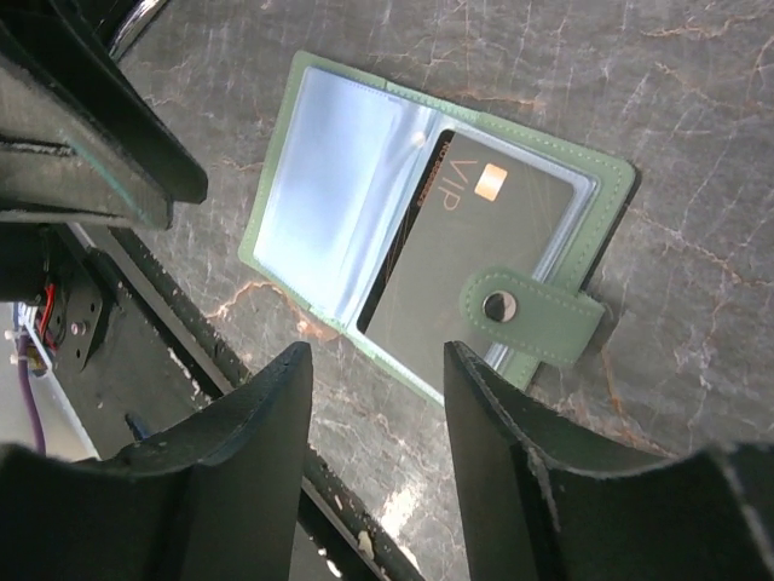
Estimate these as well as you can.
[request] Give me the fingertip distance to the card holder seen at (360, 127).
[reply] 102 mm
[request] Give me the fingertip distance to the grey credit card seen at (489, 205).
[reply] 67 mm
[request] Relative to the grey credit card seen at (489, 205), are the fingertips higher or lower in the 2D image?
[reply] lower
